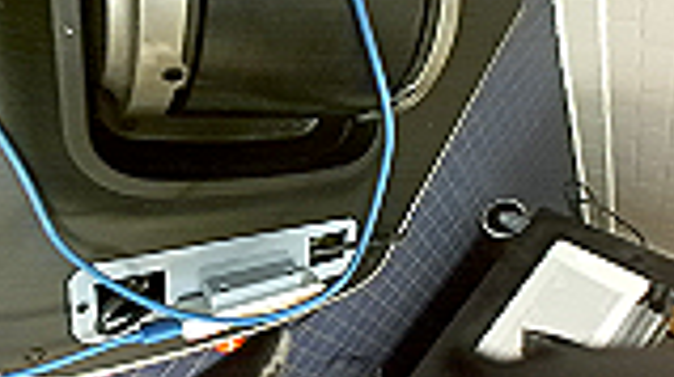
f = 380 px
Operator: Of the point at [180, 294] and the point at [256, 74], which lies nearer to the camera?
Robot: point at [256, 74]
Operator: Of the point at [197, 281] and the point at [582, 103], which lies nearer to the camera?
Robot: point at [197, 281]
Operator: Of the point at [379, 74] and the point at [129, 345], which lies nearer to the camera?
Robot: point at [379, 74]
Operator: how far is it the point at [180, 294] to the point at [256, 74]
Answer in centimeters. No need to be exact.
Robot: 16
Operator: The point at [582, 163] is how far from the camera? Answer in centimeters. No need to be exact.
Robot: 150
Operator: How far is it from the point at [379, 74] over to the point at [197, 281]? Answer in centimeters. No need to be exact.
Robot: 18
